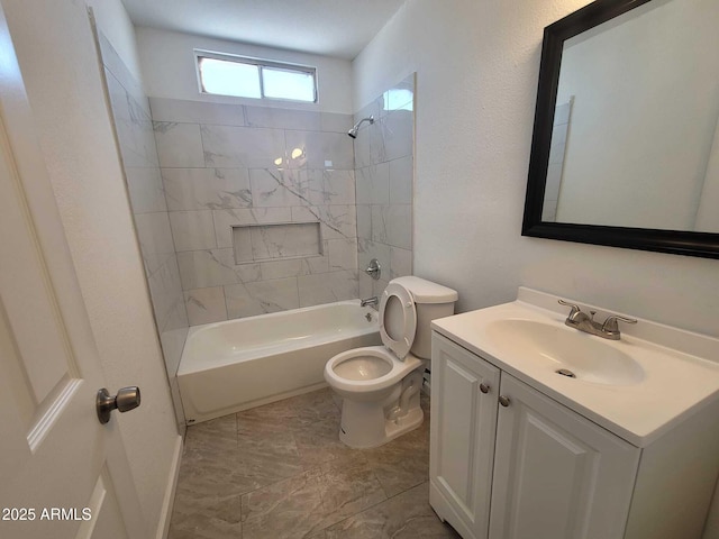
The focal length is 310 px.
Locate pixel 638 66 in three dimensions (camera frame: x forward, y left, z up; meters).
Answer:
(0.92, -0.83, 0.60)

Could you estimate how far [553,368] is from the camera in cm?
106

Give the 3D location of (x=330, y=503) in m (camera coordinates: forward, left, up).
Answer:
(1.41, 0.13, -1.07)

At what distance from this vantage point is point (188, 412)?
6.38ft

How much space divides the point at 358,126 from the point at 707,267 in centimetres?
232

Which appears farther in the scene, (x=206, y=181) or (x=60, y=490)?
(x=206, y=181)

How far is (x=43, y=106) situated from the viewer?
0.81 m

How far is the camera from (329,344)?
2.21 metres

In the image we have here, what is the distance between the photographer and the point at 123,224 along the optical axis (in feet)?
4.33

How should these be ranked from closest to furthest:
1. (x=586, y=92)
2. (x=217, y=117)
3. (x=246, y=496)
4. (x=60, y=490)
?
(x=60, y=490)
(x=586, y=92)
(x=246, y=496)
(x=217, y=117)

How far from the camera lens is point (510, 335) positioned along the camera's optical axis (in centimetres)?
116

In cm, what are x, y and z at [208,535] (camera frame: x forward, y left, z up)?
(130, 64, -112)

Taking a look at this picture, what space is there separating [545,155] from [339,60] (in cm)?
213

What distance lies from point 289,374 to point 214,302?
0.95 m

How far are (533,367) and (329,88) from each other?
2.63 meters

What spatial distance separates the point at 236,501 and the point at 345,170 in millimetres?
2435

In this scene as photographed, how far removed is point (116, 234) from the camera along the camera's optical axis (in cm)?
122

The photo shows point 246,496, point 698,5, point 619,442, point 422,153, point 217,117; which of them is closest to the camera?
point 619,442

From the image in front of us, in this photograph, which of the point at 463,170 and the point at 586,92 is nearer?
the point at 586,92

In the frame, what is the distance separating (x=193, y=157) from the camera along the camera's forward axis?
231cm

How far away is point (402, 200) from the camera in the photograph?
2.08m

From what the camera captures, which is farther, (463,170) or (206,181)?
(206,181)

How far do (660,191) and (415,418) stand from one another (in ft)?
5.17
